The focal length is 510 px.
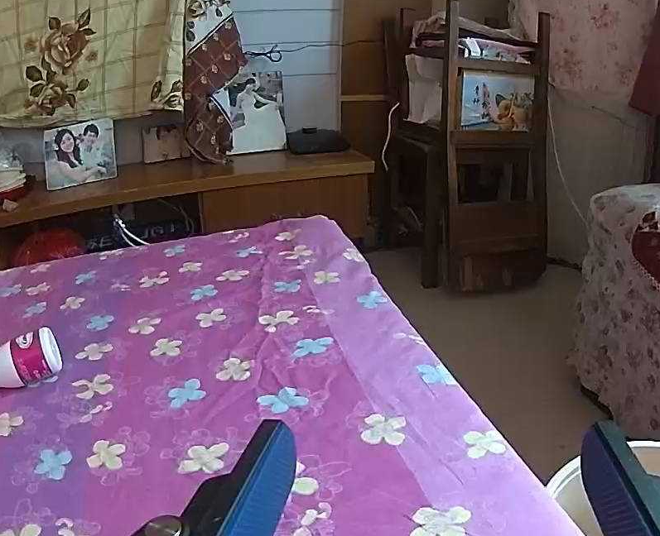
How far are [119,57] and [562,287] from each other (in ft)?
5.50

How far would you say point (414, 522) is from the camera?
0.31 m

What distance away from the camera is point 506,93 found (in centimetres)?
148.2

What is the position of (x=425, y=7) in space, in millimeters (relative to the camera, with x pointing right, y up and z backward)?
(320, 1007, -1747)

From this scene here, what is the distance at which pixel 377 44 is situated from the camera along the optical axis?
1.77 m

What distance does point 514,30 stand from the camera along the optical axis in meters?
1.58

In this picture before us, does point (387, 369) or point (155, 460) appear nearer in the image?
point (155, 460)

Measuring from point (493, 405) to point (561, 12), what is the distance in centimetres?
133.4

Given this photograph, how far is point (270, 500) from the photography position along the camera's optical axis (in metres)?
0.10

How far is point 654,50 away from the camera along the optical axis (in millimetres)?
1279

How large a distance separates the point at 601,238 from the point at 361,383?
706mm

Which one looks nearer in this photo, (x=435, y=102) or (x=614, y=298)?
(x=614, y=298)

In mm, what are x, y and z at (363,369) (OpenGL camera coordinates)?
(31, -97, -484)

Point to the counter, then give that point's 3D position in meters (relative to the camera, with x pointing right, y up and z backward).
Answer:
[364,504], at (0.019, -0.164, -0.327)

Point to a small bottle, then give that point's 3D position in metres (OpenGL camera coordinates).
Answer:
(16, 365), at (-0.334, -0.092, -0.452)

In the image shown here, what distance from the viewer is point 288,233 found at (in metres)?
0.85

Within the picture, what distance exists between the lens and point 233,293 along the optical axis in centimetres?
65.6

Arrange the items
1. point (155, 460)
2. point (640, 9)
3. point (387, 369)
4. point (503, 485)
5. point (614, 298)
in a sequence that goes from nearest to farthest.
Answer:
1. point (503, 485)
2. point (155, 460)
3. point (387, 369)
4. point (614, 298)
5. point (640, 9)

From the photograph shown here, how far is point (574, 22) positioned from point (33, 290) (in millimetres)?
1723
